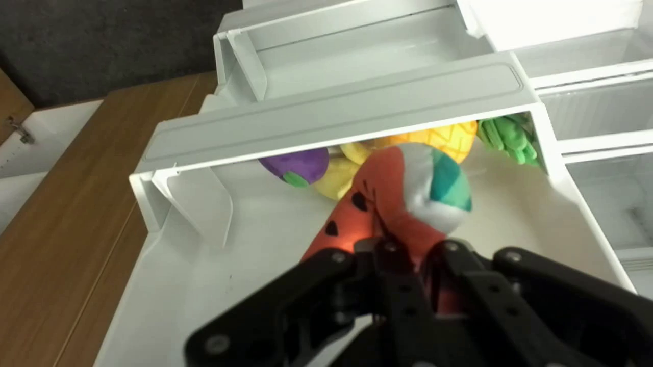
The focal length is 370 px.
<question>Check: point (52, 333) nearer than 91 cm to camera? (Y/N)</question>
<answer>Y</answer>
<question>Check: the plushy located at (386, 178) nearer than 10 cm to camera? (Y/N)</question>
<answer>N</answer>
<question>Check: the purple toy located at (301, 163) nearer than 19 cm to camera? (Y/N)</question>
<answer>N</answer>
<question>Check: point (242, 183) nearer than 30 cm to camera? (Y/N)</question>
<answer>N</answer>
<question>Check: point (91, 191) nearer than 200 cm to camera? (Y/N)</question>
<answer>Y</answer>
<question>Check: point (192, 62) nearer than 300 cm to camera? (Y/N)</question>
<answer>Y</answer>
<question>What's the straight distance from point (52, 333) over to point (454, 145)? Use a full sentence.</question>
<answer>Between point (52, 333) and point (454, 145), the distance is 76.8 cm.</answer>
